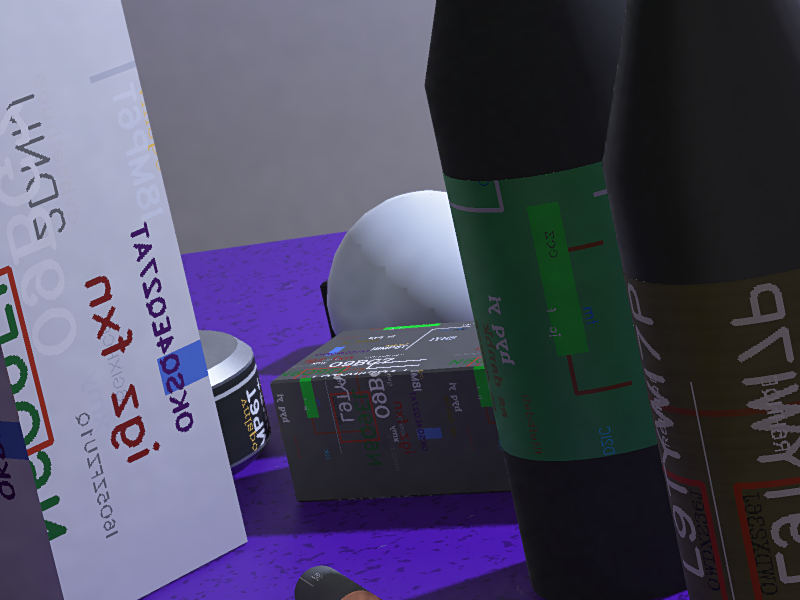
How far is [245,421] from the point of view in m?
1.052

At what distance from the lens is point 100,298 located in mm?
938

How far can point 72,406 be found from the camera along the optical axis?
931 millimetres

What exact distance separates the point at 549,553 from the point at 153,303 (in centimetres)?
15.0

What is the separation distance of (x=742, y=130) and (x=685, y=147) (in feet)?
0.041

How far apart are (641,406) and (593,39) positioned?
9.4cm

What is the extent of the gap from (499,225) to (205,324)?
1.376 feet

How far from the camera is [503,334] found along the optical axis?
857 millimetres

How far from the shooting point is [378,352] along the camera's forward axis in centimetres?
100.5

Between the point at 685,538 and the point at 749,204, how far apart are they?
8.2 centimetres

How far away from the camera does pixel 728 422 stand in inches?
27.91

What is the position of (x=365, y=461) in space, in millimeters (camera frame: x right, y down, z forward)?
(-10, 48, 993)

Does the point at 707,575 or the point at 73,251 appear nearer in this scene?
the point at 707,575

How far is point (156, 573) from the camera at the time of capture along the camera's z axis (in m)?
0.955

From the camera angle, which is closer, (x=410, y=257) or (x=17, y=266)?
(x=17, y=266)

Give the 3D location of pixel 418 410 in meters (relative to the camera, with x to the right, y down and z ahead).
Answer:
(0.005, 0.032, 0.980)

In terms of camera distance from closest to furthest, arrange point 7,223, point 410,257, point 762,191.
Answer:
point 762,191 → point 7,223 → point 410,257

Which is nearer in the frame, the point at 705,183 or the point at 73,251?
the point at 705,183

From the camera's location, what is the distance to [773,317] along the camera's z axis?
0.699 meters

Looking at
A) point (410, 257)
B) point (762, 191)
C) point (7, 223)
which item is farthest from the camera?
point (410, 257)

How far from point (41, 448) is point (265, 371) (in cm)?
25.0

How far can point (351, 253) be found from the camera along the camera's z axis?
1066 mm

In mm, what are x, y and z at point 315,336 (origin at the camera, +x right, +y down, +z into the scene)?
(-30, 13, 1200)
